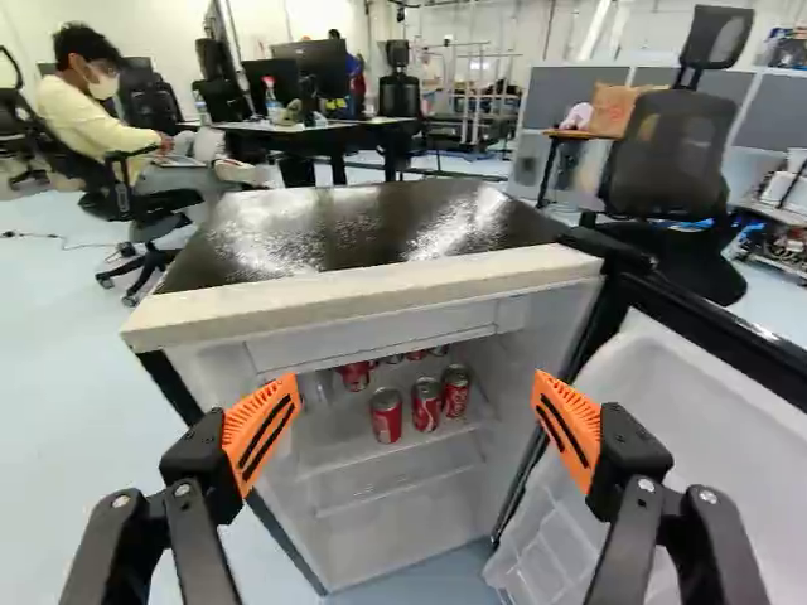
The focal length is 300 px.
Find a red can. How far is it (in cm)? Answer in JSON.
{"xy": [426, 387], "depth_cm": 55.5}
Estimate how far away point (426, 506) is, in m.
0.813
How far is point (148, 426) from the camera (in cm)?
104.7
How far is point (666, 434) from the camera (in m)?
0.289
